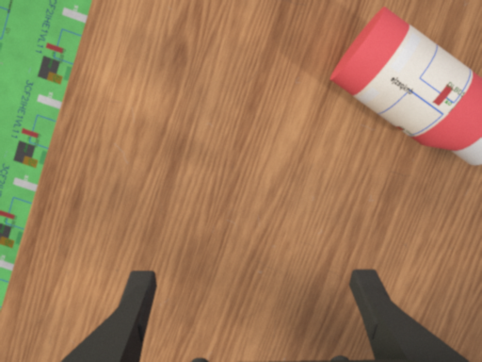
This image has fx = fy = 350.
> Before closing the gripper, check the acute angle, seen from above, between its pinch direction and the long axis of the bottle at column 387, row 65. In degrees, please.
34
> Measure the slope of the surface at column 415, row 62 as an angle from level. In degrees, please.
1
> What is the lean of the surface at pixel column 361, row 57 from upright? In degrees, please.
58
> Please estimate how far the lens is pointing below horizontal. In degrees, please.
85
